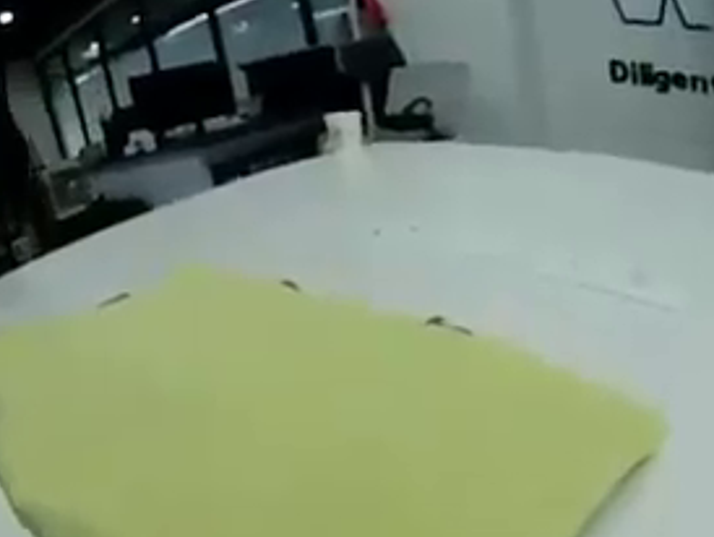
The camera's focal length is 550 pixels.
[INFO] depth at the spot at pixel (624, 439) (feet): 0.6
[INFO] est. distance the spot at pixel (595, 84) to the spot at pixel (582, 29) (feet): 0.9
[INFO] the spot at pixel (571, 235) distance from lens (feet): 1.5
